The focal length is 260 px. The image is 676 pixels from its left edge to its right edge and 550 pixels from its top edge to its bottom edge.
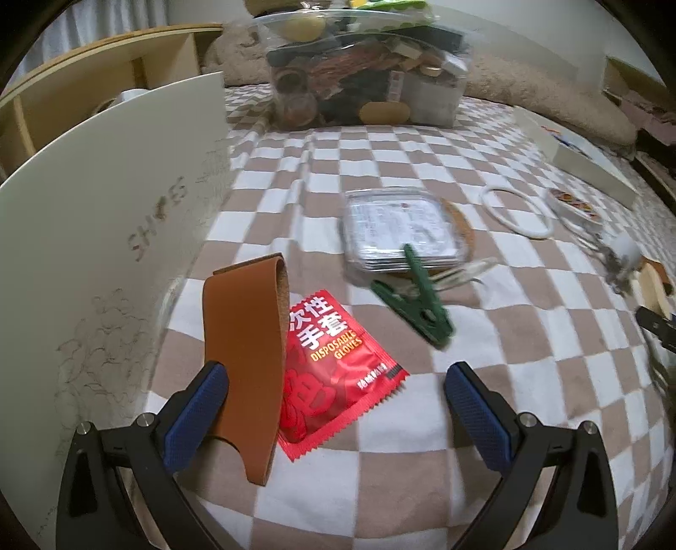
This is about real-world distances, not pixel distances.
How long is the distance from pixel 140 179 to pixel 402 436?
16.7cm

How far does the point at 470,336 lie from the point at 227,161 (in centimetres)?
23.2

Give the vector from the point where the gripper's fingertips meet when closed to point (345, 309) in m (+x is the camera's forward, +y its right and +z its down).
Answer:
(0.008, 0.006, -0.025)

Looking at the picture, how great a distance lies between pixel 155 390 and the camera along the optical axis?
103 millimetres

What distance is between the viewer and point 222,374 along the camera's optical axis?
9.8cm

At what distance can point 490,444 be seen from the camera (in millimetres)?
63

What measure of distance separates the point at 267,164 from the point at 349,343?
0.755 feet

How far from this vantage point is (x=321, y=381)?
0.358 ft

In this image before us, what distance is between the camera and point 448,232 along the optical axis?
6.07 inches

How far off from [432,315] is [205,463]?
5.17 inches

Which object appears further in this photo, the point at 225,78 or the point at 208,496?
the point at 225,78

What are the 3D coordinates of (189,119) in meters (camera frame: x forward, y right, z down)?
(0.118, -0.092, -0.108)

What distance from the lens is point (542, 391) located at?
3.83 inches

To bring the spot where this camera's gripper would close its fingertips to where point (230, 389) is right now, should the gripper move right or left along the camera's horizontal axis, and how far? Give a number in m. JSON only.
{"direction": "left", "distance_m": 0.045}

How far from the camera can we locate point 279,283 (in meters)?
0.117

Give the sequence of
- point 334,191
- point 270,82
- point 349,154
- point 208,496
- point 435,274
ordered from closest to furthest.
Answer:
1. point 208,496
2. point 435,274
3. point 334,191
4. point 349,154
5. point 270,82

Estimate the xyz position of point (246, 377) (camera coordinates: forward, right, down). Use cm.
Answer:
(10.0, -3.7, 3.6)

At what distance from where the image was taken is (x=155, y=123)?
0.087 m

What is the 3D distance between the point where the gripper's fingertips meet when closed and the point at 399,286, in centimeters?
5.5

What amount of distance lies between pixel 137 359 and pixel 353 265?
5.01 inches

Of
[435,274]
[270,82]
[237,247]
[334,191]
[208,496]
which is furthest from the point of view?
[270,82]

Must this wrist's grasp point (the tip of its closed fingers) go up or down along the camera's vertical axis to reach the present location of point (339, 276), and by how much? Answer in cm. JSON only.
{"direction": "up", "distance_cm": 4.3}

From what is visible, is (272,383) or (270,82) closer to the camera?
(272,383)

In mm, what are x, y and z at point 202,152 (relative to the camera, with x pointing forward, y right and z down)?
(149, -95, -98)

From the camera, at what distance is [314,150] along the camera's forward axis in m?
0.283

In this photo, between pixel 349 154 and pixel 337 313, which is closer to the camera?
pixel 337 313

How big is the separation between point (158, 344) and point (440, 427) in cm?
14.9
